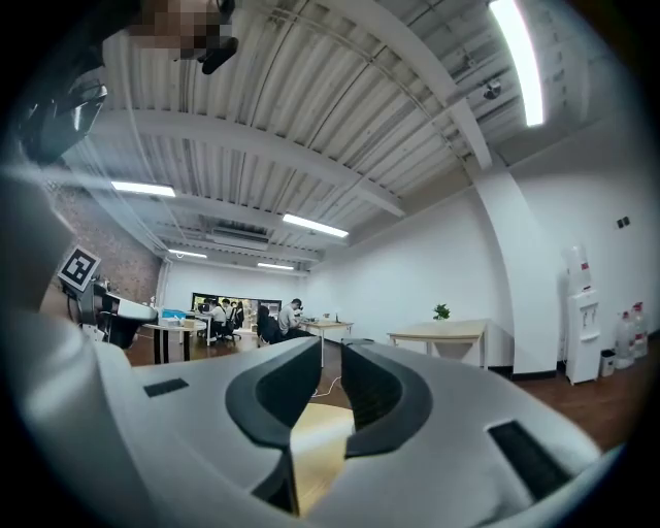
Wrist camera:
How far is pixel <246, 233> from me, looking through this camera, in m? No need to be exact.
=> 3.5m
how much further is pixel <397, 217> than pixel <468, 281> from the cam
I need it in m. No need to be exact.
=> 1.1m
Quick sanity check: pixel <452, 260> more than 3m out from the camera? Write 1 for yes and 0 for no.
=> 0
